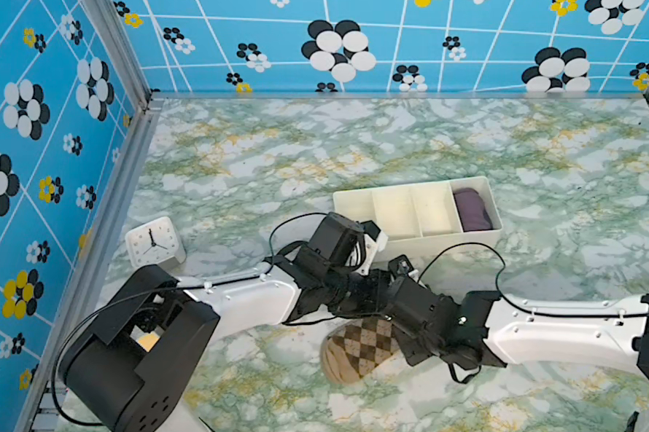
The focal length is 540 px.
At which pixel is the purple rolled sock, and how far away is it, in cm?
(472, 210), 97.0 cm
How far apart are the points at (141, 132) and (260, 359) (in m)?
0.594
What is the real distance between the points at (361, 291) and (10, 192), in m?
0.558
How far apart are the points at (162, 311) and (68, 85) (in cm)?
67.5
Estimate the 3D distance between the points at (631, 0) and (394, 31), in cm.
48.0
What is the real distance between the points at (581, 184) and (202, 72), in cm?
85.5
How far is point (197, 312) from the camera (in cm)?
47.7
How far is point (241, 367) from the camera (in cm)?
85.4
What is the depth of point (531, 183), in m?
1.074
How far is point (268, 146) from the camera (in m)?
1.139
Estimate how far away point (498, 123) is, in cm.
117.2
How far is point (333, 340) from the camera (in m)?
0.864
